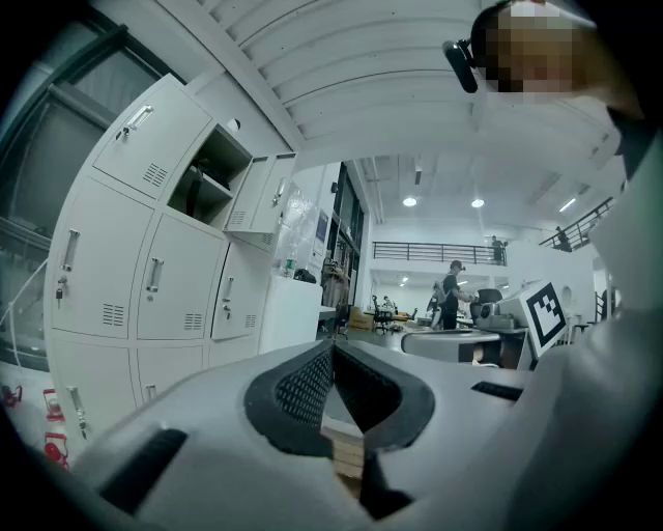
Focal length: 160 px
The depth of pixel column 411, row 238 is 560 centimetres.
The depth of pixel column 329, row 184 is 250 centimetres.
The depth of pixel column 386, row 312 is 451 centimetres.
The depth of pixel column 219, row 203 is 69 centimetres.
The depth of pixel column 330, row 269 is 267 centimetres.
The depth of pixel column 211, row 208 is 70 centimetres.
